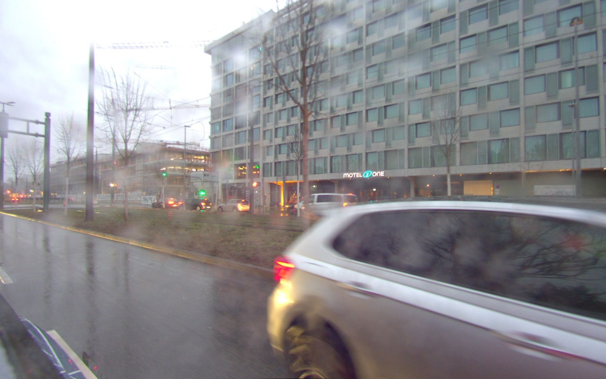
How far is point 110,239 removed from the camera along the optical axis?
10.4 metres

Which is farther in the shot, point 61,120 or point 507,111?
point 507,111

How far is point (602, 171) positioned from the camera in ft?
93.2

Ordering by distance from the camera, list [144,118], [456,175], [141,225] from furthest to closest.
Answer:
1. [456,175]
2. [141,225]
3. [144,118]

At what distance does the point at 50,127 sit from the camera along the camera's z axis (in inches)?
928

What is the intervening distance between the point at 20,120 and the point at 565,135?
44476 millimetres

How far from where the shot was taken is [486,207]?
1.64 m

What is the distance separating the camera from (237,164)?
206 feet

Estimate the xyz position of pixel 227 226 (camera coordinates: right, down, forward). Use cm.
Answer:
(-321, 170, 1426)

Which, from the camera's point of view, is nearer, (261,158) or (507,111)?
(507,111)

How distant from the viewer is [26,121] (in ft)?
74.0

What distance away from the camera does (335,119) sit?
7.30 m

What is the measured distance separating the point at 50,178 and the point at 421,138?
36.0 metres

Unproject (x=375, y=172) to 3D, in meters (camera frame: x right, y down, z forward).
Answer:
(9.92, -1.98, 40.54)

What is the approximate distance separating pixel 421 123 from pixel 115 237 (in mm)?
34825

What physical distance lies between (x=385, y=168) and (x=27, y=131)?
1383 inches

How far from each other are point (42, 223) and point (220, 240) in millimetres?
14154

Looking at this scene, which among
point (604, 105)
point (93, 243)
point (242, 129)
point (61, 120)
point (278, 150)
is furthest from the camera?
point (242, 129)

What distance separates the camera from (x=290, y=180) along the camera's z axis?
50.3 meters

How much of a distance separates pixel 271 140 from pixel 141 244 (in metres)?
46.0

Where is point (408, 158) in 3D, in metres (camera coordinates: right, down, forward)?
(13.25, -3.52, 37.92)

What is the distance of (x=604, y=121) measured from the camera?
87.6 feet

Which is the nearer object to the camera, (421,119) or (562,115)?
(562,115)
